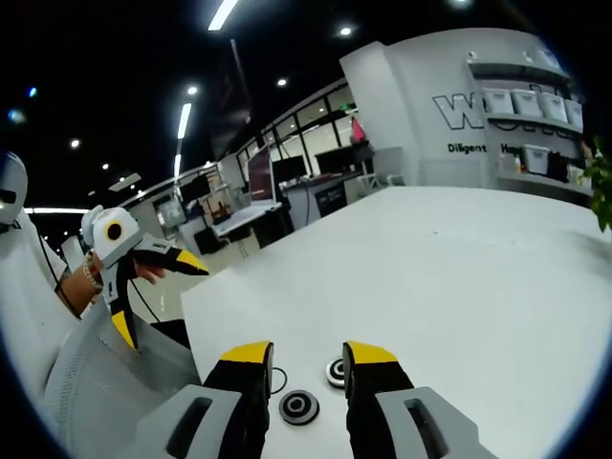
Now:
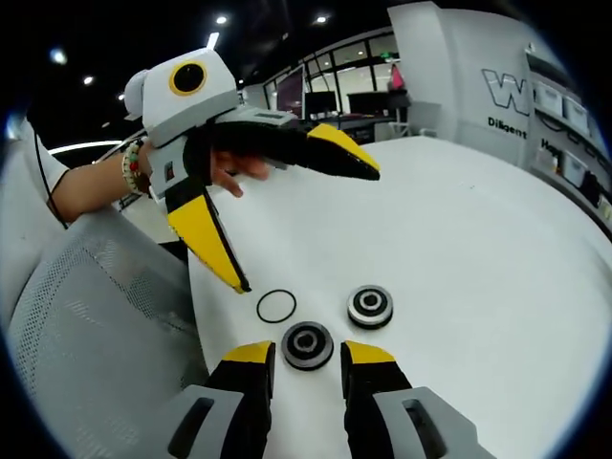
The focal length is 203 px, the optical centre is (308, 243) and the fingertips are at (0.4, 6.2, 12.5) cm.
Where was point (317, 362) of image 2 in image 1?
[307, 418]
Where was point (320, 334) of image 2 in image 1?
[307, 398]
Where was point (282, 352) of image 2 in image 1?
[279, 414]
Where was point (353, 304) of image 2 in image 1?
[330, 373]
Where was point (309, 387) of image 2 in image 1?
[303, 437]
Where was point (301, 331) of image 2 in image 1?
[292, 397]
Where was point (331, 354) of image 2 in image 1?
[318, 410]
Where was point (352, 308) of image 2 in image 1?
[329, 376]
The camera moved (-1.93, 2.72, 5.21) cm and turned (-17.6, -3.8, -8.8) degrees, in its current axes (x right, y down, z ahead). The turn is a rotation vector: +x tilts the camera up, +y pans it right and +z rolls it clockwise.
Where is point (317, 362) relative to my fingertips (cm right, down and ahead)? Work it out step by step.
In image 1: (307, 418)
Lens distortion: too large to triangulate
Depth ≈ 13.7 cm
Right of the camera ≈ 0.7 cm
Down from the camera ≈ 9.2 cm
From the fingertips = (right, down, depth) - fingertips = (0.7, 9.2, 13.7) - (0.4, 6.2, 12.5) = (0.3, 3.0, 1.2) cm
Would closing now pinch that exact spot? no
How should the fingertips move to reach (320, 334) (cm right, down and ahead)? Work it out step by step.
In image 1: (307, 398)
Lens distortion: too large to triangulate
Depth ≈ 15.1 cm
Right of the camera ≈ 1.0 cm
Down from the camera ≈ 7.3 cm
From the fingertips = (right, down, depth) - fingertips = (1.0, 7.3, 15.1) - (0.4, 6.2, 12.5) = (0.6, 1.1, 2.6) cm
Would closing now pinch that exact spot? no
